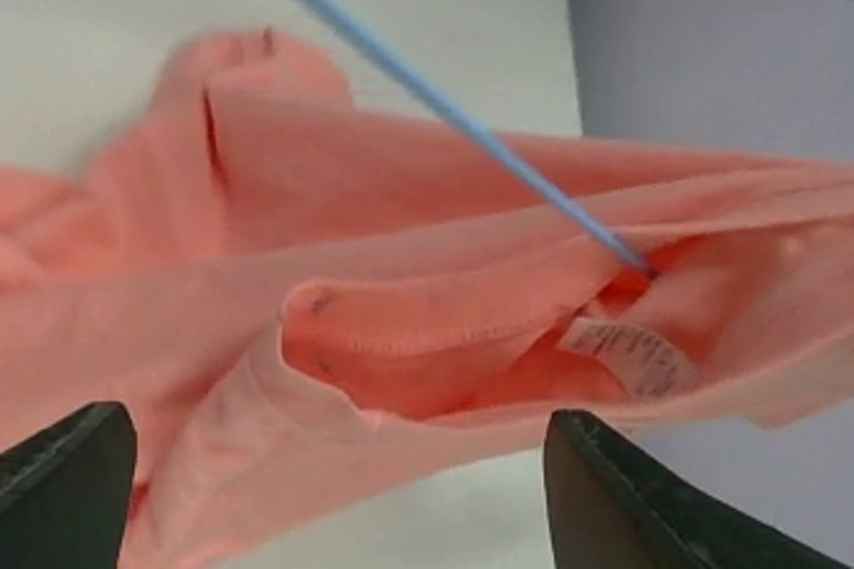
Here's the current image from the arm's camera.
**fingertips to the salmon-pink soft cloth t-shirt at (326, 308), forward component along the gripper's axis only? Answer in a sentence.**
Projected onto the approach axis, the distance from the fingertips to the salmon-pink soft cloth t-shirt comes to 113 mm.

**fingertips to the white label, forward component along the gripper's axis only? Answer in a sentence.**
Projected onto the approach axis, the distance from the fingertips to the white label comes to 90 mm.

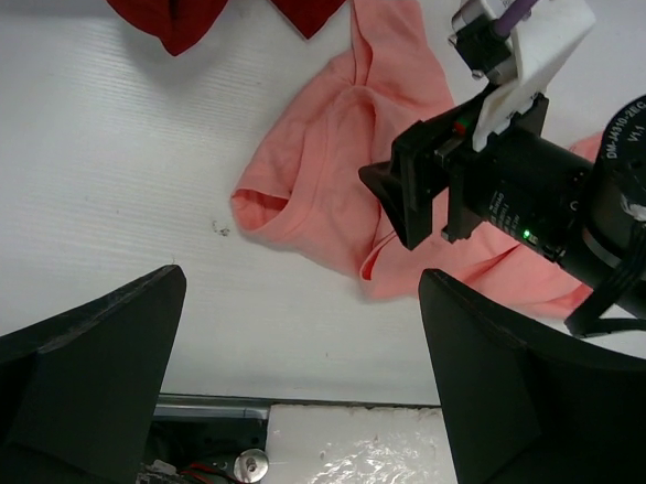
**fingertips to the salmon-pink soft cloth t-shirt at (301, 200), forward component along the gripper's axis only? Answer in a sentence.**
Projected onto the approach axis, the distance from the fingertips to the salmon-pink soft cloth t-shirt comes to 156 mm.

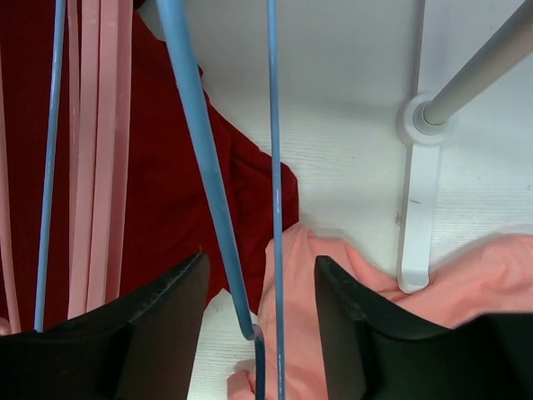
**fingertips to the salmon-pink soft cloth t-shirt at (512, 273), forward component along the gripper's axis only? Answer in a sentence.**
Projected onto the approach axis, the distance from the fingertips to the salmon-pink soft cloth t-shirt at (512, 273) comes to 109 mm.

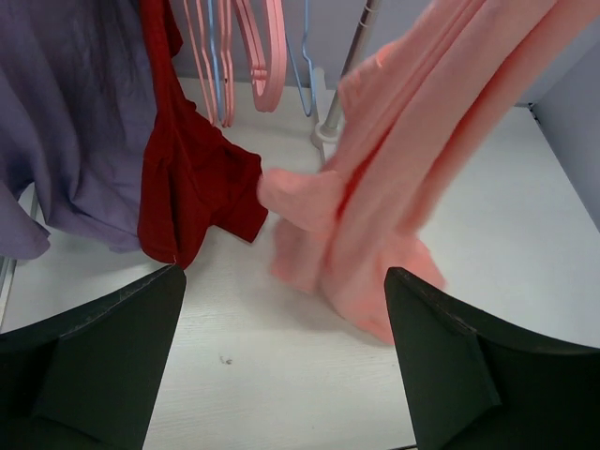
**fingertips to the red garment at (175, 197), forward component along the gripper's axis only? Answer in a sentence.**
Projected onto the approach axis, the distance from the fingertips to the red garment comes to 208 mm.

